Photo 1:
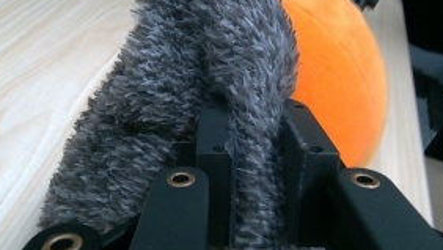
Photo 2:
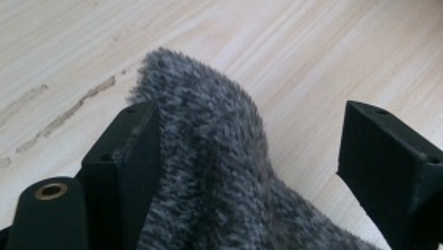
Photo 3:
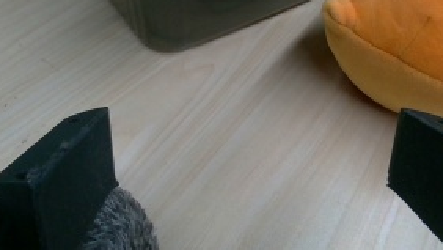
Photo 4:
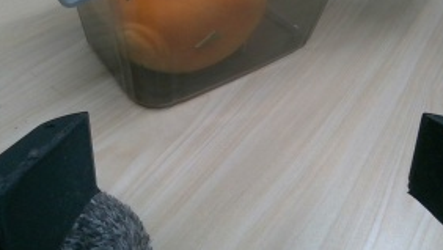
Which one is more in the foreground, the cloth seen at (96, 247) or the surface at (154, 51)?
The cloth seen at (96, 247)
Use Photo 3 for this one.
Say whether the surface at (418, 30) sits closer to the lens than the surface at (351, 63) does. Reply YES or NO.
YES
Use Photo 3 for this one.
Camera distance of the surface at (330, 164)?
8.7 inches
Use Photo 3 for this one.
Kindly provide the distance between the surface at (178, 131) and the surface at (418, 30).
6.0 inches
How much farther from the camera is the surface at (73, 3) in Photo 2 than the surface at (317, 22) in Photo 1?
3.6 inches
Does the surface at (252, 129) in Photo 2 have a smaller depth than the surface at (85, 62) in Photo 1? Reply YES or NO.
YES
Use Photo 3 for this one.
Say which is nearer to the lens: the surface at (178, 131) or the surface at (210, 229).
The surface at (210, 229)
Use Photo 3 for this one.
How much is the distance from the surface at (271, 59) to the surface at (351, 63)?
2.7 inches
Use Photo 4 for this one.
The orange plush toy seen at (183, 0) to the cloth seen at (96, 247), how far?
5.5 inches
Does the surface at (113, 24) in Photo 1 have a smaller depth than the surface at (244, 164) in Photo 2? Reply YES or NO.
NO
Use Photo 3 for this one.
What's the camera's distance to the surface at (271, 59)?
10.6 inches
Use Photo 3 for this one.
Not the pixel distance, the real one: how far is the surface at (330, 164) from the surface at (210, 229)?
3.5 inches
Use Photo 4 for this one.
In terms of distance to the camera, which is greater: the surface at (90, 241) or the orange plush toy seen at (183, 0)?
The orange plush toy seen at (183, 0)
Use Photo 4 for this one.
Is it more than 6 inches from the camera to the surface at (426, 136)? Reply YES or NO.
NO
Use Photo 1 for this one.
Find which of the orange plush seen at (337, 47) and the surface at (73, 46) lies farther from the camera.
The surface at (73, 46)
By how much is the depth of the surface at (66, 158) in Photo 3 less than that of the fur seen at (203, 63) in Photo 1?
0.8 inches
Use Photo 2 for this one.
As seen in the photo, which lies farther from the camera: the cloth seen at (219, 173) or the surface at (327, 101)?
The surface at (327, 101)
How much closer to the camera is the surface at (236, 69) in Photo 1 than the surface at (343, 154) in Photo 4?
6.9 inches
